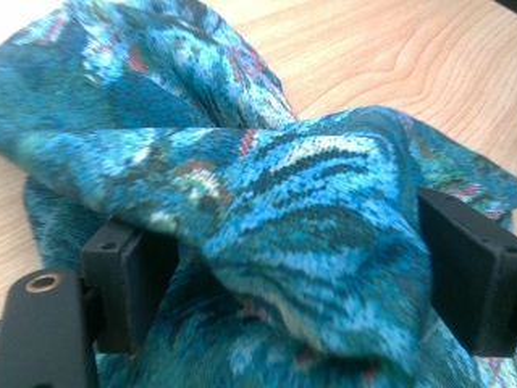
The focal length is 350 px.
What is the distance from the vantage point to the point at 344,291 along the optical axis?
0.062 m

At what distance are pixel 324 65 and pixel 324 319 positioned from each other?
0.196 metres

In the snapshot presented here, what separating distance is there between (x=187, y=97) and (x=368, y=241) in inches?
3.20

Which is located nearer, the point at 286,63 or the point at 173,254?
the point at 173,254

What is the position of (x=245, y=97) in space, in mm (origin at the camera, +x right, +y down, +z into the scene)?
(-5, -34, 125)

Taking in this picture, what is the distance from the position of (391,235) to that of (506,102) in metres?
0.240

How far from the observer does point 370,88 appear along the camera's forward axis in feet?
0.720

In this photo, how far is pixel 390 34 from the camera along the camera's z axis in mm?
259

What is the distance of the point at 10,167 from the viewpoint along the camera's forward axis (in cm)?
14.6

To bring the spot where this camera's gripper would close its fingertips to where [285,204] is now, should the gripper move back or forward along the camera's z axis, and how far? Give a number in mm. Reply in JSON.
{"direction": "back", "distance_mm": 46}

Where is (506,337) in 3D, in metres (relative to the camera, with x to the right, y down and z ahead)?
(0.047, 0.027, 0.066)

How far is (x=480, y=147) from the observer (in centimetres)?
20.8

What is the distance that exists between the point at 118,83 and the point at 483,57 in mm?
281

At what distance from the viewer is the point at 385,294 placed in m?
0.062

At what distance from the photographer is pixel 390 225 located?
0.065 meters

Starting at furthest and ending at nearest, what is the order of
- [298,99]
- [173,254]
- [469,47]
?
1. [469,47]
2. [298,99]
3. [173,254]

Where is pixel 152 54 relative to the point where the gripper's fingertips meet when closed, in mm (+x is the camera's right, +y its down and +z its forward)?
(-46, -56, 7)

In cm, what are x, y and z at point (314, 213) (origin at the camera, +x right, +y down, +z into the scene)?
(1.0, 0.4, 6.5)

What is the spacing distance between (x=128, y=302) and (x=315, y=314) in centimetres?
3.5

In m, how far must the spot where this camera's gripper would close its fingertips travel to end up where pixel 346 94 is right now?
0.127

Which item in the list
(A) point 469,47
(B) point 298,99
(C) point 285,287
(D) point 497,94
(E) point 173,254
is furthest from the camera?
(A) point 469,47

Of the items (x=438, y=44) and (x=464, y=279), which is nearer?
(x=464, y=279)

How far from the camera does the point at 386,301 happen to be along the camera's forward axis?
61 millimetres

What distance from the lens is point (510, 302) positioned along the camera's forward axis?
6.4 centimetres

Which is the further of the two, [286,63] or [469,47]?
[469,47]

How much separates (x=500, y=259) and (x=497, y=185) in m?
0.055

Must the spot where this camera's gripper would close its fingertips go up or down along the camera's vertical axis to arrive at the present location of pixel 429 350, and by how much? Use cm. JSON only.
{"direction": "down", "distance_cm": 3.5}
